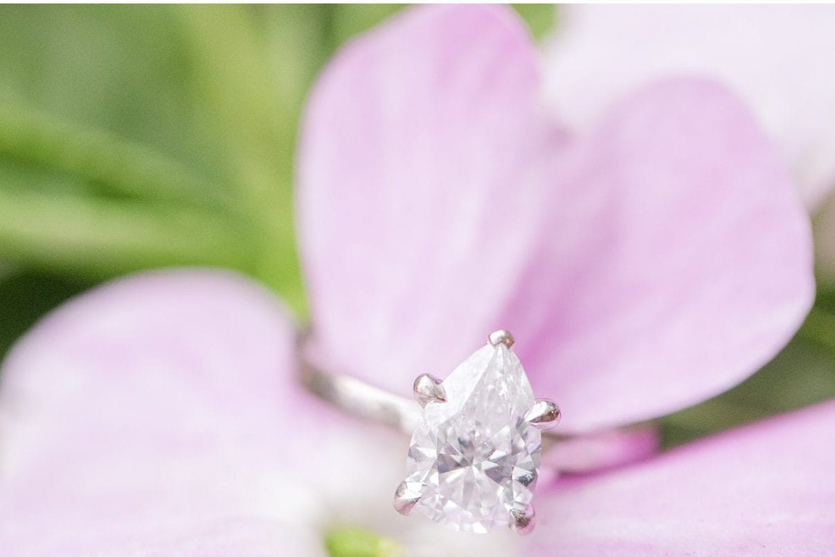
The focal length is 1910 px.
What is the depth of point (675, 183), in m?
0.117
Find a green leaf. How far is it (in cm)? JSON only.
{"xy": [19, 192], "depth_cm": 14.5}
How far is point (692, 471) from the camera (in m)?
0.110
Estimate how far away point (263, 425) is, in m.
0.127
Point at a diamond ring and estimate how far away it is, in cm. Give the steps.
Position in the image: (457, 435)
Edges: (298, 350), (536, 478)
Apparent span = √((536 − 298)² + (478 − 350)²) = 270 px
Real span ≈ 1.6 cm
Distance from the camera = focal length × real span / apparent span = 1910 × 1.6 / 270 = 11.3 cm
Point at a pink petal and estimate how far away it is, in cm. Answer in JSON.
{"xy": [78, 458], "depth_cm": 12.7}
